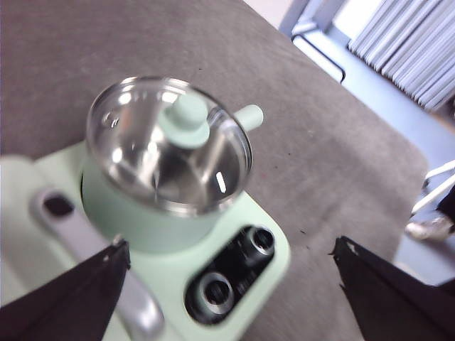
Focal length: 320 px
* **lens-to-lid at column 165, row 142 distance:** 0.287 meters.
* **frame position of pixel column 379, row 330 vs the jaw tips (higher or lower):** Lower.
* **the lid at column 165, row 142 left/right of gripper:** Left.
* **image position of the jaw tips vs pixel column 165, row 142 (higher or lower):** Lower.
